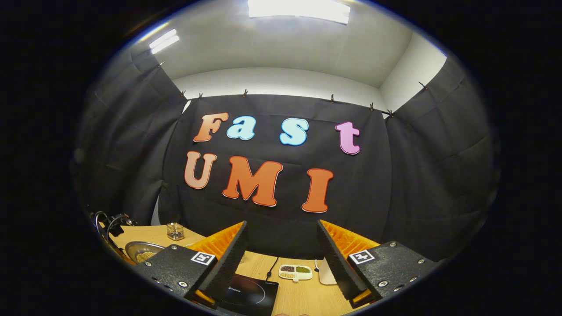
1. How far would I have to move to get from the spot at (251, 58) to the spot at (372, 196) in a straight line (centimeters)? Digits only.
244
2. how far away is the spot at (373, 133) from the spot at (358, 81)
In centimeters, please. Digits only.
174
3. Say the depth of the spot at (243, 145). In centimeters, please. Digits only.
82
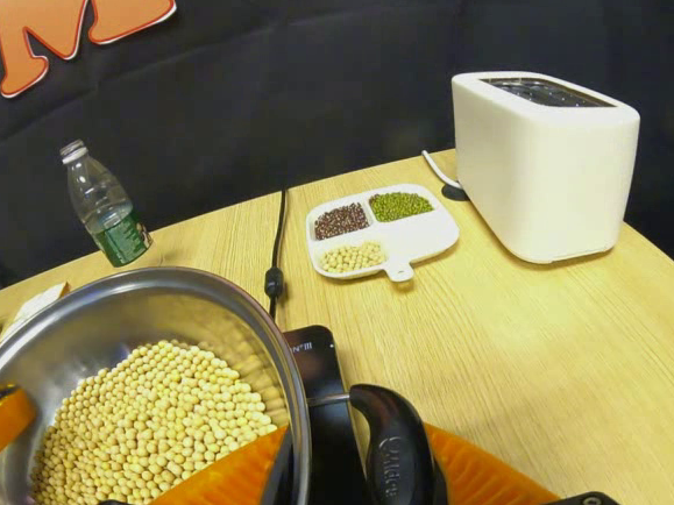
4. How far would I have to move to get from the spot at (167, 277) to the spot at (175, 19) in a straight line (centimeters)? Digits only.
49
5. how far away is the spot at (384, 208) from the spot at (94, 191)
In centimeters, please. Digits only.
33
6. Say the depth of the spot at (175, 19). In centimeters, please. Digits only.
41
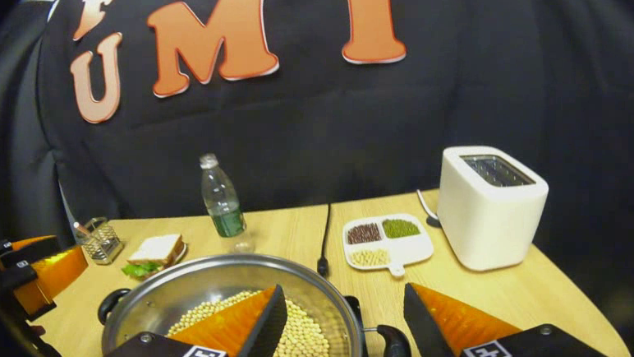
7. How far would I have to move to get from the spot at (286, 214) to the spot at (337, 231) in a straight line (centimeters)? Digits only.
17
8. how far away is the spot at (185, 195) from the spot at (531, 121)
In centimeters, please. Digits only.
107
9. Say the depth of the spot at (265, 21). In centimeters, please. Digits only.
52
